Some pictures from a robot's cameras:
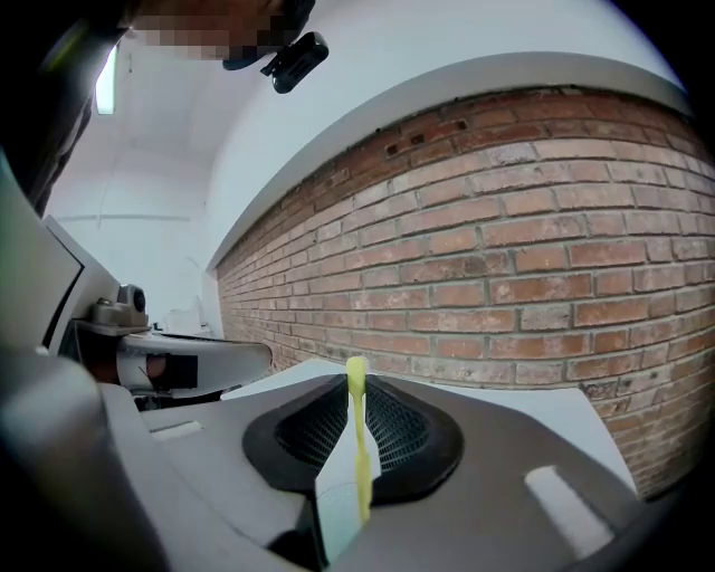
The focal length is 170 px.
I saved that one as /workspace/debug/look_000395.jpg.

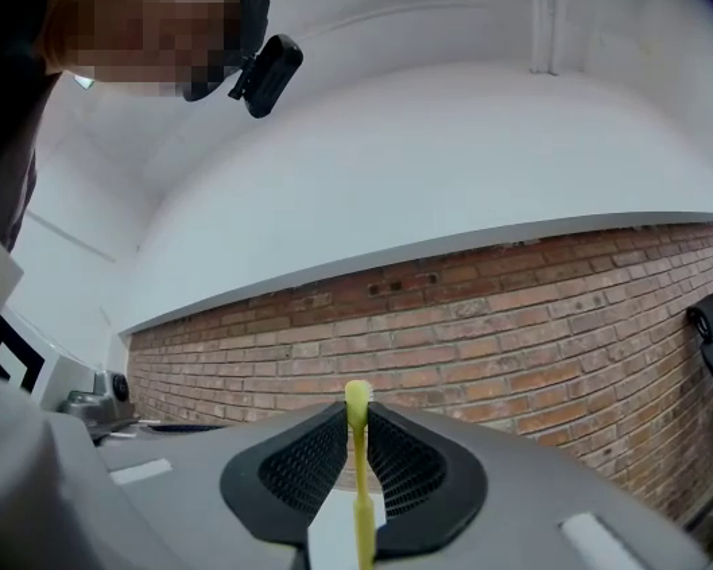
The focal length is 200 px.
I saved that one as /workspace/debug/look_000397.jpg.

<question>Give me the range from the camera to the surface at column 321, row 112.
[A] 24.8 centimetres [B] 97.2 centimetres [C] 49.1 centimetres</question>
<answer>[B] 97.2 centimetres</answer>
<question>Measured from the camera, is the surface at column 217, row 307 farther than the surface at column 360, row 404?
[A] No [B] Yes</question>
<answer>[B] Yes</answer>
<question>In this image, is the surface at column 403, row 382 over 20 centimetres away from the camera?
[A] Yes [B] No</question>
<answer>[A] Yes</answer>
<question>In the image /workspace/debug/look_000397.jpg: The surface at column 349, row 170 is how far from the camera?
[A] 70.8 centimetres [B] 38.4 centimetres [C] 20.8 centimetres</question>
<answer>[A] 70.8 centimetres</answer>
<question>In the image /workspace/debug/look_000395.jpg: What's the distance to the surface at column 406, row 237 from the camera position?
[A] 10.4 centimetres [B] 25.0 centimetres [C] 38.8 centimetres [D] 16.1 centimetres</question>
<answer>[C] 38.8 centimetres</answer>
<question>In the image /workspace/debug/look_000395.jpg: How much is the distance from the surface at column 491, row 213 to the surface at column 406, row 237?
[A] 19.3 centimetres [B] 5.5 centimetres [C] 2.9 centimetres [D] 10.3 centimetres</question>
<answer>[A] 19.3 centimetres</answer>
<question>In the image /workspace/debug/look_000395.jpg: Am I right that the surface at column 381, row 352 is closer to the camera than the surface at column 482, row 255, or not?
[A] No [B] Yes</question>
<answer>[A] No</answer>
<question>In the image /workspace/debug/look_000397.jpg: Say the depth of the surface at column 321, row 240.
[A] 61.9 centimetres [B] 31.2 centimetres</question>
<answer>[A] 61.9 centimetres</answer>
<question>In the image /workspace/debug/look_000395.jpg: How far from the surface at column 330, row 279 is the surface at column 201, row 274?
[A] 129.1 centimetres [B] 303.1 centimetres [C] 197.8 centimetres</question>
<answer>[C] 197.8 centimetres</answer>
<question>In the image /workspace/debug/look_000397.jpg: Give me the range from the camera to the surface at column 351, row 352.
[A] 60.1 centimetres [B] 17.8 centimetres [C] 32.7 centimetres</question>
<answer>[A] 60.1 centimetres</answer>
